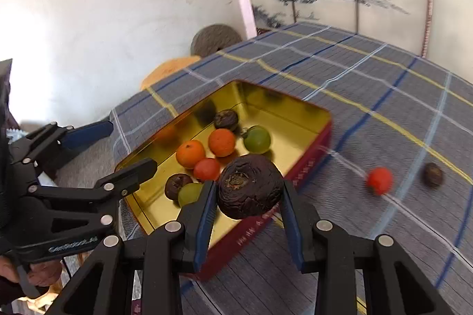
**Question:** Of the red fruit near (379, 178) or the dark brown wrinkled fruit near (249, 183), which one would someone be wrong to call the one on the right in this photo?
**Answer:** the dark brown wrinkled fruit

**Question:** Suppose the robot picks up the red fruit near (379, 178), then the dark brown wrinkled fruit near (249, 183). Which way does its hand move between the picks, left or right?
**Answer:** left

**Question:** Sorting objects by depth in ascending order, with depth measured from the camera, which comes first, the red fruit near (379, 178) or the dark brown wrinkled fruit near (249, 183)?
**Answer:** the dark brown wrinkled fruit

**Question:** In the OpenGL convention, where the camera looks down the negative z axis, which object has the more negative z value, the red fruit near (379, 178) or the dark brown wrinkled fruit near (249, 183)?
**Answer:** the red fruit

